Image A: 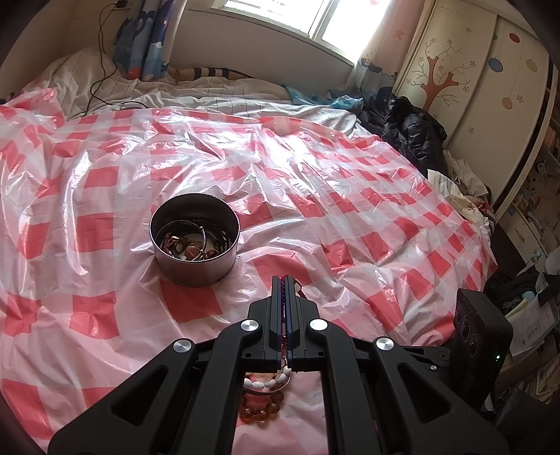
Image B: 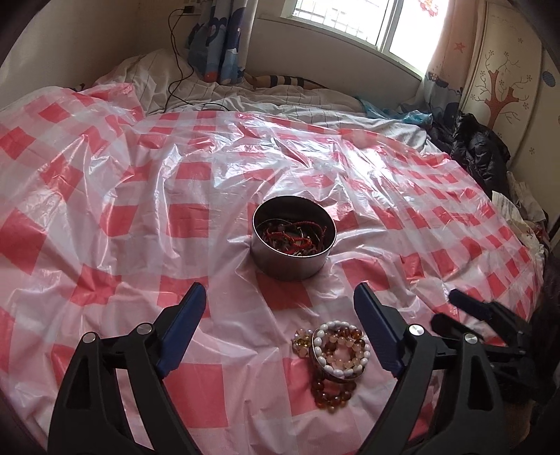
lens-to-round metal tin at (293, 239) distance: 24.2 centimetres.
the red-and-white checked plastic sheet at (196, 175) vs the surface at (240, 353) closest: The surface at (240, 353).
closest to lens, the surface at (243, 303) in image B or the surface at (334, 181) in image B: The surface at (243, 303) in image B.
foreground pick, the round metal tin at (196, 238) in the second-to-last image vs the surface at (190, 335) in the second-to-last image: The surface at (190, 335) in the second-to-last image.
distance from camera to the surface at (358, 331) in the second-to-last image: 20.5 centimetres.
